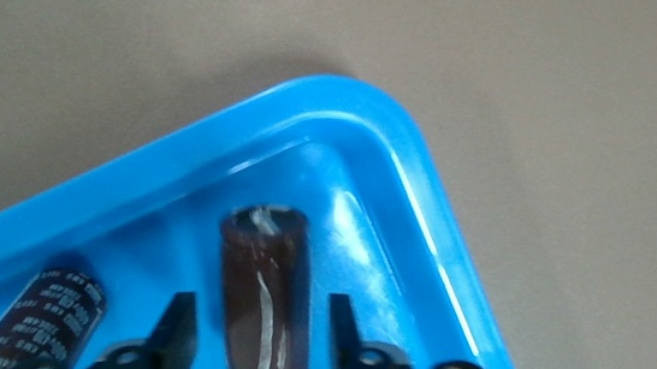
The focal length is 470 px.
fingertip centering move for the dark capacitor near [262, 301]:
0.1 inches to the right, 0.9 inches up
